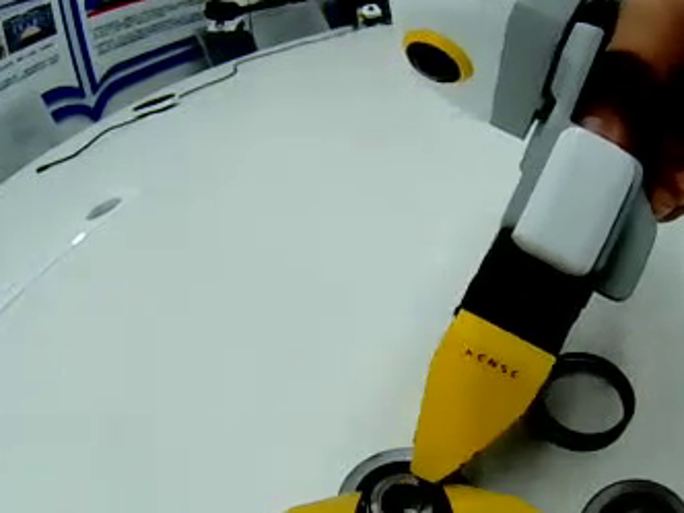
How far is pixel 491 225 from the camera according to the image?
10.19 inches

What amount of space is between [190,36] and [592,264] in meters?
2.724

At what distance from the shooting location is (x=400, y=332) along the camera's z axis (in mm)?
198

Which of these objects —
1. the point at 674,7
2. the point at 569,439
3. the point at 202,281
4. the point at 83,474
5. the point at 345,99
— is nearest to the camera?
the point at 674,7

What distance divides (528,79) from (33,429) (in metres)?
0.280

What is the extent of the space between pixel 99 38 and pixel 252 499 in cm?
240.1

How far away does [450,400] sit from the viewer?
0.106 metres

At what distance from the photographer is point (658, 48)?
89 millimetres

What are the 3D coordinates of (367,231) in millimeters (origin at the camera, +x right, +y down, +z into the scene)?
(16, -16, 274)

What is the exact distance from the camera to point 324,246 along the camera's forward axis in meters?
0.269

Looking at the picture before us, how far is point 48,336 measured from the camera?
0.246 m

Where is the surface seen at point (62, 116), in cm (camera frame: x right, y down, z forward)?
(-140.8, -71.7, 178.1)

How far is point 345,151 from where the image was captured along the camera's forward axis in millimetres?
393

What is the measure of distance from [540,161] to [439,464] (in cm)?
8.4

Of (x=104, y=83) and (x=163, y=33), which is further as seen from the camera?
(x=163, y=33)

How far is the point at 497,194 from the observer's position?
11.40 inches

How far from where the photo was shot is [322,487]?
5.57 inches

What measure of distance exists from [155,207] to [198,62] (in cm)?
241.2

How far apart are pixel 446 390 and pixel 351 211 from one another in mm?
204

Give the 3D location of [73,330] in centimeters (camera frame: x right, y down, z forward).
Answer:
(-17.9, 4.4, 24.6)

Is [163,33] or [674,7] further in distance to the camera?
[163,33]

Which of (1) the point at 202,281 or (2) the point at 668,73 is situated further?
(1) the point at 202,281

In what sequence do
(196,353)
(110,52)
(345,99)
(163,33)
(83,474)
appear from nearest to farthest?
(83,474)
(196,353)
(345,99)
(110,52)
(163,33)
